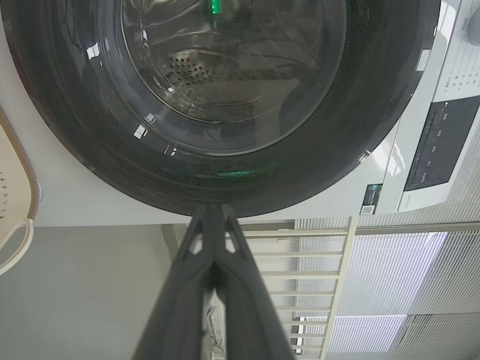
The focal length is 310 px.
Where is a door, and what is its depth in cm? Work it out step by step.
Location: (63, 71)
Endpoints: (22, 81), (417, 81)
Span in pixels = 417 - 22 = 395 px
True span ~ 47.0 cm
Depth = focal length * true span / span in pixels = 310 * 47.0 / 395 = 36.9 cm
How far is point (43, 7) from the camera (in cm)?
33.0
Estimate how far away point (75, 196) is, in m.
0.521
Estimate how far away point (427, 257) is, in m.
1.432
